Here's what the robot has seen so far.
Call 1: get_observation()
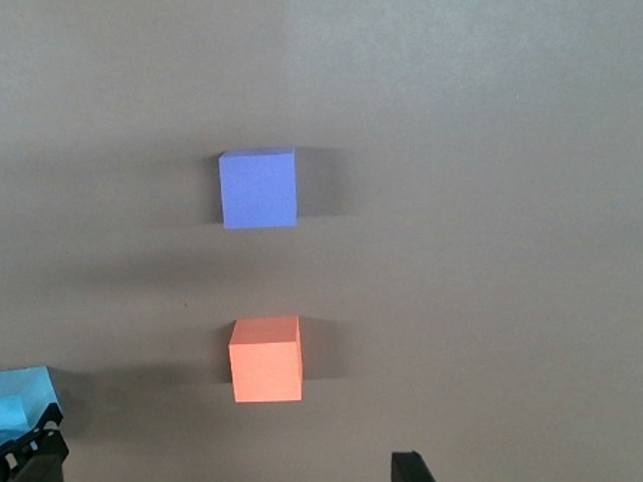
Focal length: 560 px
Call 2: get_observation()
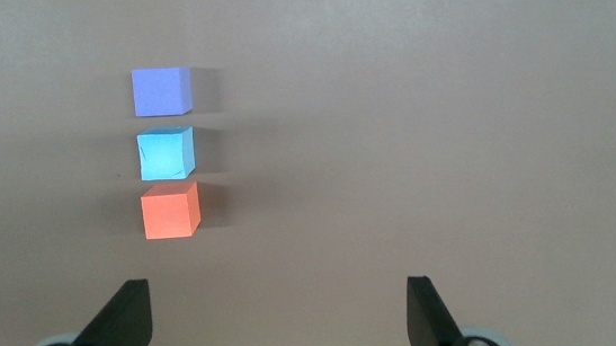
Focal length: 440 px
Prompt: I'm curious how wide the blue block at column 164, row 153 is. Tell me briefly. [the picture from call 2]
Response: About 3.0 inches.

